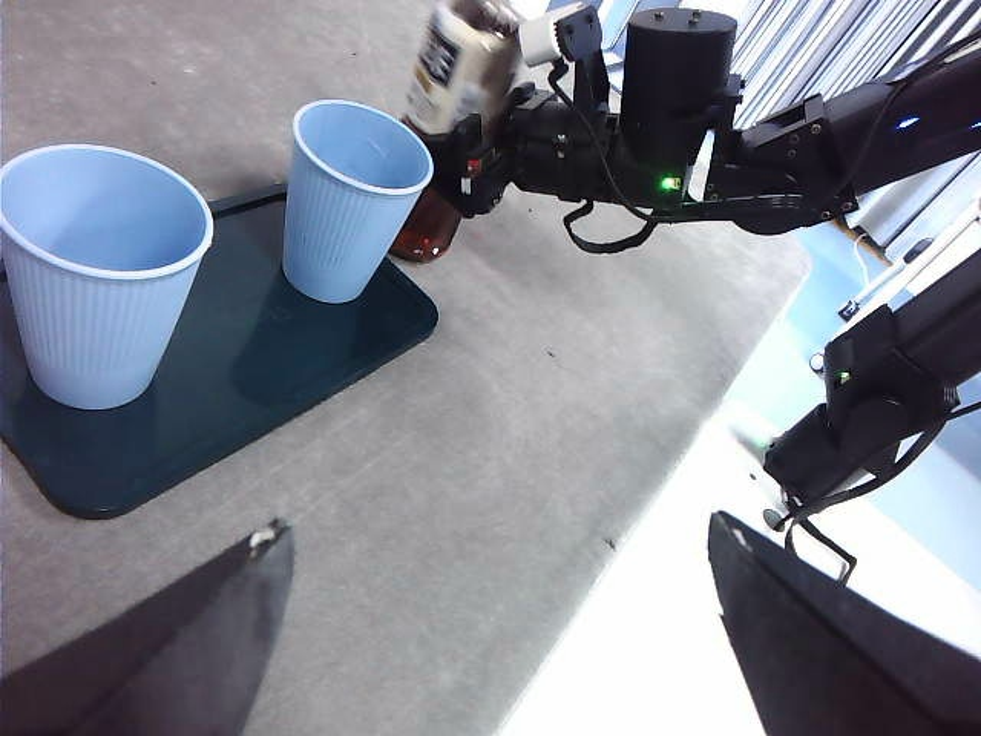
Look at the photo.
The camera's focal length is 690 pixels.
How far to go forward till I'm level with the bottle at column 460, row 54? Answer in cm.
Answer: 36.0
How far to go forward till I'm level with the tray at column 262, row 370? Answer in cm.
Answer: 28.0
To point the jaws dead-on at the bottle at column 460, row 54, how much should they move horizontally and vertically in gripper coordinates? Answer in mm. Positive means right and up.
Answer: -26, 102
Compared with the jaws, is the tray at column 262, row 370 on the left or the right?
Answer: left
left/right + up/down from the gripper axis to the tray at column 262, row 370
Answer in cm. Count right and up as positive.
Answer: -14.2, -7.4
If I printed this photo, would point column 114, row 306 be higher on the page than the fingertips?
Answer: yes
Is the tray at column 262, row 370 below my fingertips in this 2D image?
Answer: no
